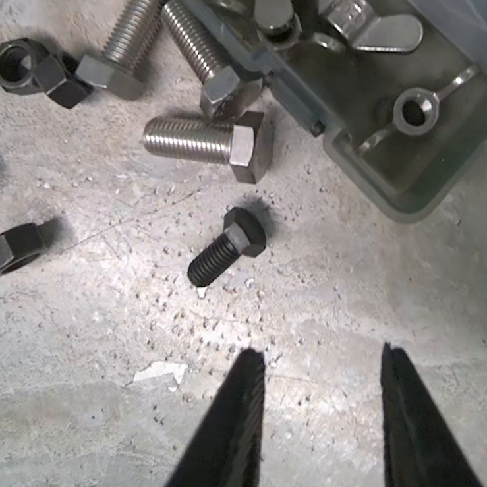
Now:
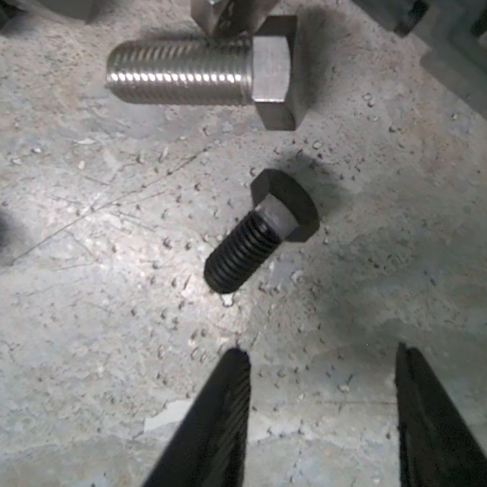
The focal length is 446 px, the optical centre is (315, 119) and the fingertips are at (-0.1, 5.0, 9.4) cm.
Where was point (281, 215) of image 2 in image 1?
[240, 237]
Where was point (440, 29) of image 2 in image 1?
[325, 139]
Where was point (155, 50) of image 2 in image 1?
[175, 124]
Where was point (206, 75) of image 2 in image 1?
[204, 144]
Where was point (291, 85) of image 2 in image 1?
[253, 156]
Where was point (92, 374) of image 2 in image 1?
[104, 336]
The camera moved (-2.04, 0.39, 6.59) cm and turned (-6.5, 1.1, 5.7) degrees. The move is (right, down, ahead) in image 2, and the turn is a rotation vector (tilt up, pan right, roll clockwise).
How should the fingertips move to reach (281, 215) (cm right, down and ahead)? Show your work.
In image 1: (240, 237)
Lens distortion: small
With the camera's turn undone = (240, 237) rotated by (6.5, -1.1, -5.7) degrees = (242, 192)
Parallax in x = 242 - 281 = -39 px
Pixels from centre = 242 - 315 = -73 px
Depth = (focal length * move right - pixels from centre * move ahead) / parallax = (446 * (-2.04) - (-73) * 6.59) / (-39) = (-909.84 - (-481.07)) / (-39) = -428.77 / (-39) = 11.0 cm
Right of the camera: about -0.9 cm
Down from the camera: about 2.2 cm
Offset = (right, down, depth) - fingertips = (-0.9, 2.2, 11.0) - (-0.1, 5.0, 9.4) = (-0.8, -2.8, 1.6) cm
Between the fingers? no
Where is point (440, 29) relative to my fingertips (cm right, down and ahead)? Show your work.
In image 1: (325, 139)
Lens distortion: small
With the camera's turn undone = (325, 139) rotated by (6.5, -1.1, -5.7) degrees = (316, 88)
Parallax in x = 316 - 440 = -124 px
Pixels from centre = 316 - 315 = 1 px
Depth = (focal length * move right - pixels from centre * move ahead) / parallax = (446 * (-2.04) - 1 * 6.59) / (-124) = (-909.84 - 6.59) / (-124) = -916.43 / (-124) = 7.4 cm
Right of the camera = (x - centre x) * depth / focal length = (440 - 315) * 7.4 / 446 = 2.1 cm
Down from the camera = (y - centre y) * depth / focal length = (29 - 119) * 7.4 / 446 = -1.5 cm
Offset = (right, down, depth) - fingertips = (2.1, -1.5, 7.4) - (-0.1, 5.0, 9.4) = (2.2, -6.5, -2.0) cm
Between the fingers? no
